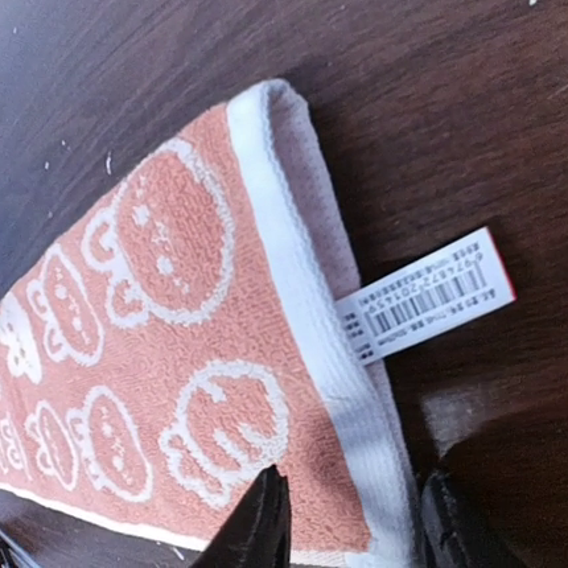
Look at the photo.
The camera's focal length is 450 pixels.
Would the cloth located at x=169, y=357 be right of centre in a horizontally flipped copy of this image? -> Yes.
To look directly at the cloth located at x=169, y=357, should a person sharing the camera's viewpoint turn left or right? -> Left.
